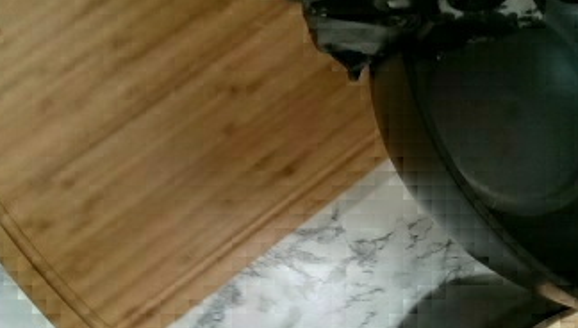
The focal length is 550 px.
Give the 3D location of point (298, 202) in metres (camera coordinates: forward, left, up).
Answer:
(0.396, -0.007, -0.028)

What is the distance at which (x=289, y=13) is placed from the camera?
16.30 inches

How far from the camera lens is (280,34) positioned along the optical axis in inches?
16.23

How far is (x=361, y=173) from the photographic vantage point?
40.2cm

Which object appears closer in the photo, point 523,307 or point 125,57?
point 523,307

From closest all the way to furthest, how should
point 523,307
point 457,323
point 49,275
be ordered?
1. point 523,307
2. point 457,323
3. point 49,275

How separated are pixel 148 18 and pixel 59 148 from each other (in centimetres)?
11.7

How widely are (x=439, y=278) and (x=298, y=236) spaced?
0.107 meters

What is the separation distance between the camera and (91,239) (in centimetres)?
38.7

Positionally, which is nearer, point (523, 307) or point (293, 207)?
point (523, 307)

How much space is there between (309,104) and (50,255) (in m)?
0.214

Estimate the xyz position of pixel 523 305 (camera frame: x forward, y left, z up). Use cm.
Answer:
(29.3, -12.3, -7.5)

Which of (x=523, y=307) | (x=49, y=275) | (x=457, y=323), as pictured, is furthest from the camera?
(x=49, y=275)

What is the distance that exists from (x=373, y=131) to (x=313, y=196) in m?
0.066

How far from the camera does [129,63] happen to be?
40.7 cm

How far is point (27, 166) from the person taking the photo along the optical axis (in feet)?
1.298

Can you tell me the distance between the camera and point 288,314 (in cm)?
39.7

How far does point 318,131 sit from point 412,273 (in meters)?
0.125

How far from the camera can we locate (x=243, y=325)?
0.395 meters

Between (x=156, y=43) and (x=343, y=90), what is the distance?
5.66 inches

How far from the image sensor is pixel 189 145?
397 mm

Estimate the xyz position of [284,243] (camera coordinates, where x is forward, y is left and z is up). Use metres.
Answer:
(0.406, 0.003, -0.059)
